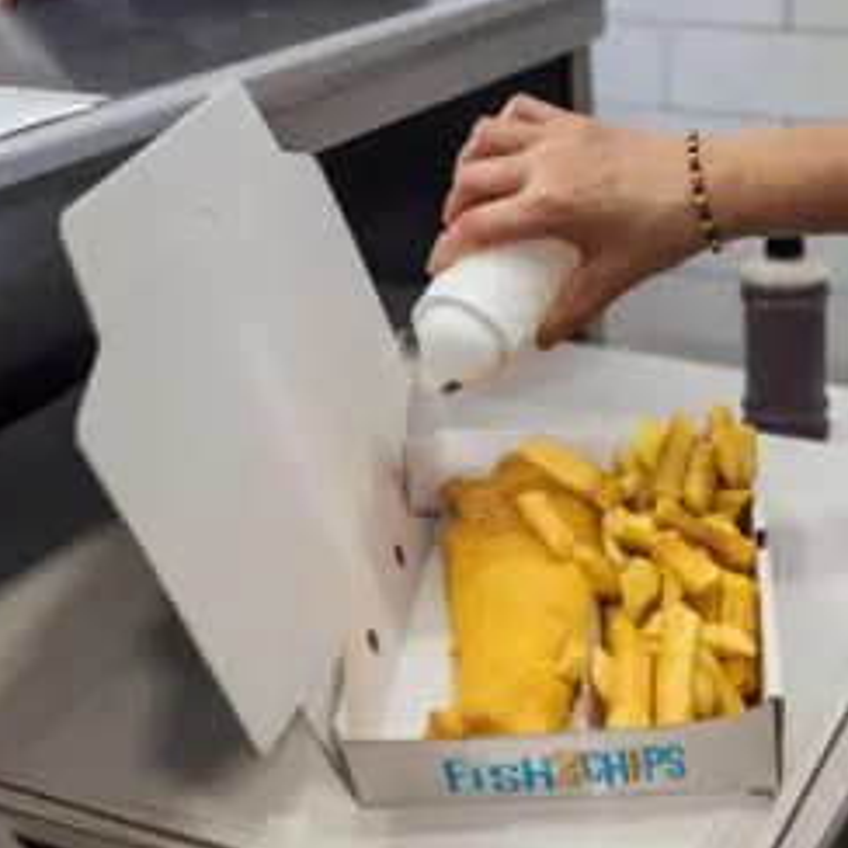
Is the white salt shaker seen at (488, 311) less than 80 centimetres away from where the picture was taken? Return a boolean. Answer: False
